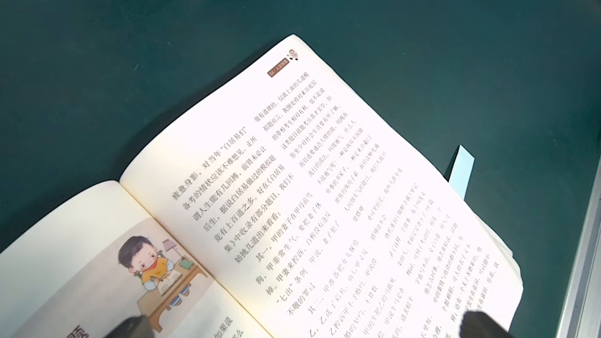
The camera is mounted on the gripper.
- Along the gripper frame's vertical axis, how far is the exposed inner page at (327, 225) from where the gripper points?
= down: 0.064 m
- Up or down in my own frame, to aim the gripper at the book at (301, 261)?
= down
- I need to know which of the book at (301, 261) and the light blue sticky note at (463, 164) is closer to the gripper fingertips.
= book
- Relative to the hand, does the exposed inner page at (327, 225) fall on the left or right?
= right
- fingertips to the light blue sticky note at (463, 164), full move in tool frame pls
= right: 0.133 m, down: 0.065 m, forward: 0.167 m
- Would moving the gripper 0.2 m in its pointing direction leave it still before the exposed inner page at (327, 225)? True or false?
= false
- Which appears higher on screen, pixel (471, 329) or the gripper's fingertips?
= the gripper's fingertips
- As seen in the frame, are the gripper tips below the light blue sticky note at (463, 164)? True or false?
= true
